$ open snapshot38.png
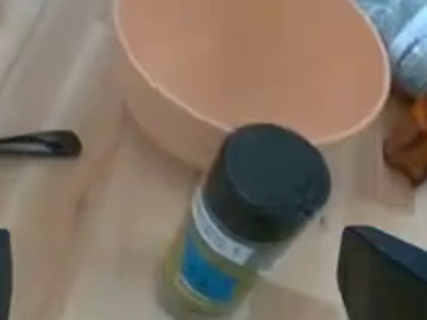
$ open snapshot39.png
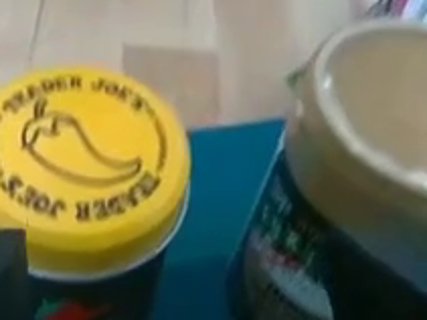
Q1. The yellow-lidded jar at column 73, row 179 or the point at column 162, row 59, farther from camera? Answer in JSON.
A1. {"value": "point at column 162, row 59"}

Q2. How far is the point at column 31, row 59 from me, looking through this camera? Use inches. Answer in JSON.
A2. {"value_in": 11.8}

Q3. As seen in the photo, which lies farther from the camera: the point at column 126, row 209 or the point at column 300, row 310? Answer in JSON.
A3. {"value": "point at column 300, row 310"}

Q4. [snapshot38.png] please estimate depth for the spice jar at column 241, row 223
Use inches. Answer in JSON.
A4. {"value_in": 9.7}

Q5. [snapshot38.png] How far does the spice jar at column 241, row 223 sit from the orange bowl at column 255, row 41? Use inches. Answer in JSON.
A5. {"value_in": 7.7}

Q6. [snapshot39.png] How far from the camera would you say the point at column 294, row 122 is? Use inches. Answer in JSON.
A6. {"value_in": 6.6}

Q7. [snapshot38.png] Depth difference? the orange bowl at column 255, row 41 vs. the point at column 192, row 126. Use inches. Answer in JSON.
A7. {"value_in": 4.4}

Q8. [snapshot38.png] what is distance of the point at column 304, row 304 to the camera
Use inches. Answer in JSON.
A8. {"value_in": 13.6}

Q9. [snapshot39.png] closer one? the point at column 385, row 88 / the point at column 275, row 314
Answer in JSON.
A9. {"value": "point at column 385, row 88"}

